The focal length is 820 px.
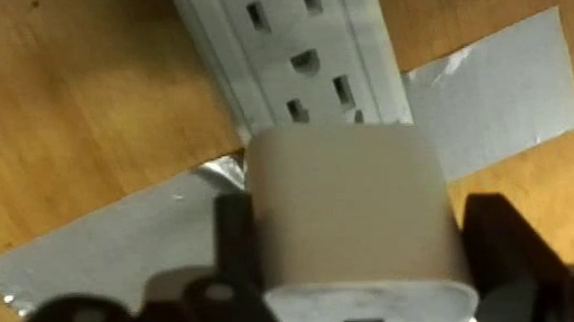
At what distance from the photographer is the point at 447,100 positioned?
0.257 metres

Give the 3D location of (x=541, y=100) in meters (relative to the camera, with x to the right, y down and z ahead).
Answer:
(0.080, -0.019, 0.266)

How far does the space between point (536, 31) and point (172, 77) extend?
10.9 cm

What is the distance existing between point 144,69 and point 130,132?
0.021 meters

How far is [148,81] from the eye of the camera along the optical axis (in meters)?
0.229

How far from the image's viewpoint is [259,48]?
199 millimetres

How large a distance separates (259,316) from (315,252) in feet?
0.148

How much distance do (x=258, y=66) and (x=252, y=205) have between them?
5.0cm

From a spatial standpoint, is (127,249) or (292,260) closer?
(292,260)

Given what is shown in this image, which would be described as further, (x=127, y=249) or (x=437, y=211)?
(x=127, y=249)

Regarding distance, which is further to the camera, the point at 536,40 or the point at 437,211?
the point at 536,40

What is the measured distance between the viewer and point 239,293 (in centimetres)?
12.3

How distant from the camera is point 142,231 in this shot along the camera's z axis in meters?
0.259

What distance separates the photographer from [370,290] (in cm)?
15.6

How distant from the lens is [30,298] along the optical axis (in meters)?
0.265

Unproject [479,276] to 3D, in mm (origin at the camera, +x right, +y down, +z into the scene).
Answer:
(38, 23, 162)

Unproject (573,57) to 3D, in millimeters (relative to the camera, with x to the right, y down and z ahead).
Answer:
(87, -31, 260)

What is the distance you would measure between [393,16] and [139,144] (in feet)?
0.268

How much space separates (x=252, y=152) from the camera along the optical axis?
186 mm

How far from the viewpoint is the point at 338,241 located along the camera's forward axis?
163 mm

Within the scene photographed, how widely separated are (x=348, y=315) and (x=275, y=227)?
0.075 ft
